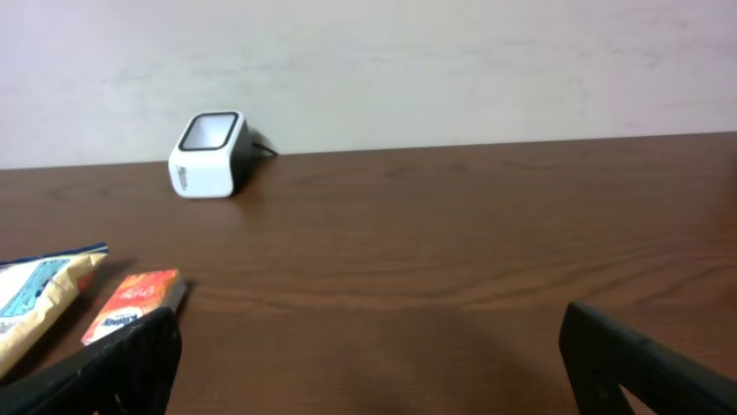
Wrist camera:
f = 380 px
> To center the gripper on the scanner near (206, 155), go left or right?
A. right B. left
B.
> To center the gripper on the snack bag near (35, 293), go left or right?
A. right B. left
B.
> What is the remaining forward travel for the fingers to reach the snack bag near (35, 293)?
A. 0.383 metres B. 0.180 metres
B.
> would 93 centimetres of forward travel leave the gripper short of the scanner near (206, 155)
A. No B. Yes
A.
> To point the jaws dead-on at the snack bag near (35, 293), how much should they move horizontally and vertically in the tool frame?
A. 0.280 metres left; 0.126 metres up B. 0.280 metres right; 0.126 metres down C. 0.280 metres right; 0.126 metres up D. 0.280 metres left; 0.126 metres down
D.
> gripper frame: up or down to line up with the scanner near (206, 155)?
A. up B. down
B.
